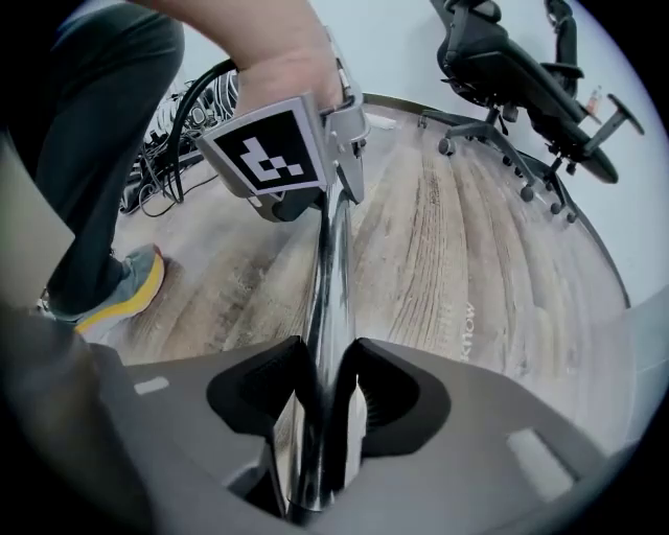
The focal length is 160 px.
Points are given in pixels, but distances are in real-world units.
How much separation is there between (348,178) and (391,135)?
0.619m

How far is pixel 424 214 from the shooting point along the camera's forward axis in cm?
28.5

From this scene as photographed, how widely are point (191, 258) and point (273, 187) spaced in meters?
0.270

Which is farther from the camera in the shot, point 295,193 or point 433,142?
point 433,142

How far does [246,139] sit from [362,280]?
200mm

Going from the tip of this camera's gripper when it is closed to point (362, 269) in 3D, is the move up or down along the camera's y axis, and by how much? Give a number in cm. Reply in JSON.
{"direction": "up", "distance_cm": 4.4}

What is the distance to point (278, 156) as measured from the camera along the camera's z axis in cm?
7.4

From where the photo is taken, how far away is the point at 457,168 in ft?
1.337

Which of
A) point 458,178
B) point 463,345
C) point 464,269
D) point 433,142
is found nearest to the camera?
point 463,345

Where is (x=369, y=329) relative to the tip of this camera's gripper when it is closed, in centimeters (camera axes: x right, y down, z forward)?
(5.6, 3.1, 8.0)

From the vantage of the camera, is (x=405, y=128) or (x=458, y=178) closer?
(x=458, y=178)

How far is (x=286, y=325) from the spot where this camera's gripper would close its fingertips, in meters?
0.100

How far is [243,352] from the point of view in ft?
0.217

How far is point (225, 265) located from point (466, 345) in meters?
0.389

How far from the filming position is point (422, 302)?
20.1cm

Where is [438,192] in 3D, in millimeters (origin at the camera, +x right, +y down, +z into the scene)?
(267, -173, 325)

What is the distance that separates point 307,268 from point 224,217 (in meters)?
0.223

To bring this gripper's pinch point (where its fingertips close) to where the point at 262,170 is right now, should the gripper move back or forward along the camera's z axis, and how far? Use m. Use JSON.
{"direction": "back", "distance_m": 0.023}

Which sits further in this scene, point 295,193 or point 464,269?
point 464,269

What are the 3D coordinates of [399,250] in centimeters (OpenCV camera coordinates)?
(11.3, -2.0, 24.3)

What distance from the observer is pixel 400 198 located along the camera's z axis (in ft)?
1.015

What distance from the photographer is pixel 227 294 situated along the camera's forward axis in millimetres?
210

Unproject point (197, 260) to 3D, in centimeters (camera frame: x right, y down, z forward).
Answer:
(-24.4, -0.4, 23.9)

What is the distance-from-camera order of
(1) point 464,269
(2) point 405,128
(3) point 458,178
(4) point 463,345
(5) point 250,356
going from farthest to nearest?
1. (2) point 405,128
2. (3) point 458,178
3. (1) point 464,269
4. (4) point 463,345
5. (5) point 250,356

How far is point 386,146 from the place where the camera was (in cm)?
45.3

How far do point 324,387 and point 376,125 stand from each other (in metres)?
0.901

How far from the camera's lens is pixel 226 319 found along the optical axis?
0.629 feet
